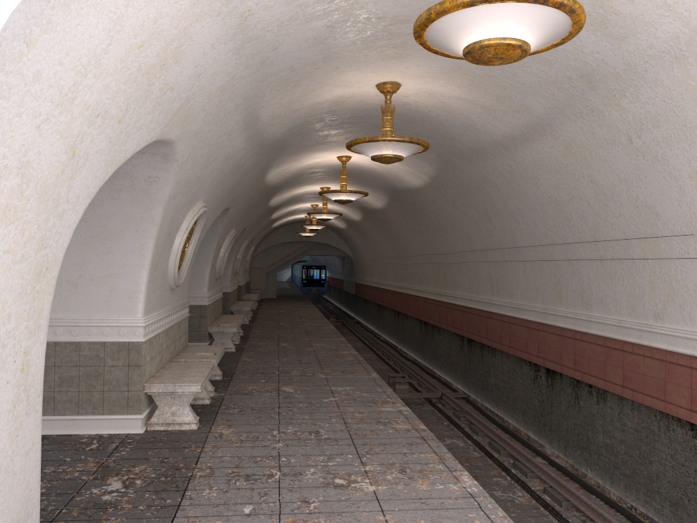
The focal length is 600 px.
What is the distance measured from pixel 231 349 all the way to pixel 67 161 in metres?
9.57

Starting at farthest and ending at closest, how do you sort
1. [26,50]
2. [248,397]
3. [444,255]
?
[444,255], [248,397], [26,50]

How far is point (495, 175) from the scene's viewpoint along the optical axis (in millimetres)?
9224

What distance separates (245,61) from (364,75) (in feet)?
7.37

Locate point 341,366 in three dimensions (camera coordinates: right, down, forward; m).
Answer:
(-0.13, 1.90, 10.90)

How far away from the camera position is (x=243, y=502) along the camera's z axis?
4610 millimetres

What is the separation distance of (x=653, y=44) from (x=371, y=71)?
9.72 feet

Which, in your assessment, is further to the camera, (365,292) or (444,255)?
(365,292)

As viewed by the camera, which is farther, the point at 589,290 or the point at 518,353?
the point at 518,353

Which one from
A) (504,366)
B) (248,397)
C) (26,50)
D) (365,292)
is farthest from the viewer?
(365,292)

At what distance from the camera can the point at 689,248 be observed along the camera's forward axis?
5.95m

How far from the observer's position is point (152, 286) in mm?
6825

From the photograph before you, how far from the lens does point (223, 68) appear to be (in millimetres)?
4709

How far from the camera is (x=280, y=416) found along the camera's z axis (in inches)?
285

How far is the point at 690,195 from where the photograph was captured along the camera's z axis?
222 inches

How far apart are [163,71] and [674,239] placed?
512cm

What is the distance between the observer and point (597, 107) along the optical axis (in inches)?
234

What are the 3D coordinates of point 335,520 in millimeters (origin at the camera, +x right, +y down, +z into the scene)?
(-90, 1847, 4304)

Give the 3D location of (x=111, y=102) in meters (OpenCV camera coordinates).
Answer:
(-1.37, -0.92, 3.50)

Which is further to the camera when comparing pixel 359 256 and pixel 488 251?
pixel 359 256

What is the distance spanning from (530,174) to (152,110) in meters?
5.61

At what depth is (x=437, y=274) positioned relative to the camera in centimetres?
1563

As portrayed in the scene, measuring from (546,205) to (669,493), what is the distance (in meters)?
3.86
